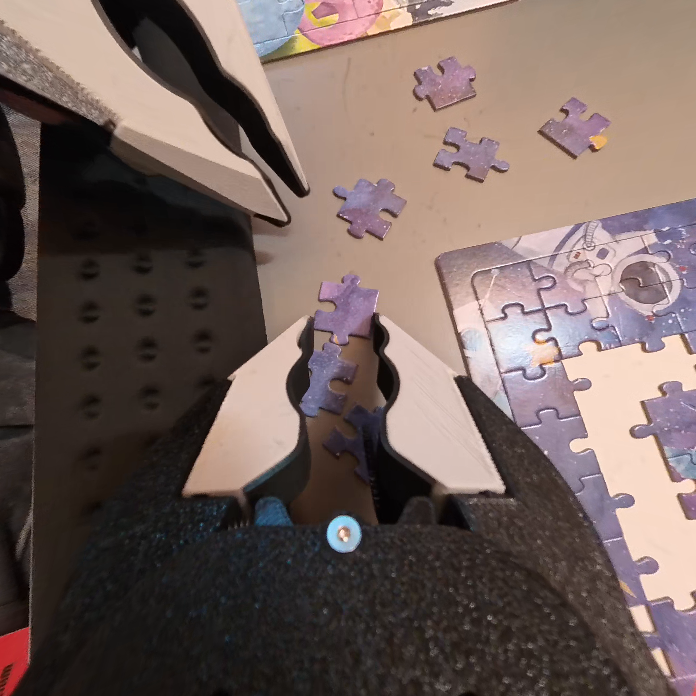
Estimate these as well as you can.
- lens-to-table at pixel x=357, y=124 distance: 17.8 centimetres
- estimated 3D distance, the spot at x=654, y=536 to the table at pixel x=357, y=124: 26.2 centimetres
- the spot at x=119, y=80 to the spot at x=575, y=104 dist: 22.9 centimetres
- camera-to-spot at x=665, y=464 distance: 13.7 centimetres
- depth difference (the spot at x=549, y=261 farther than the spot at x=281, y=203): 2.6 centimetres
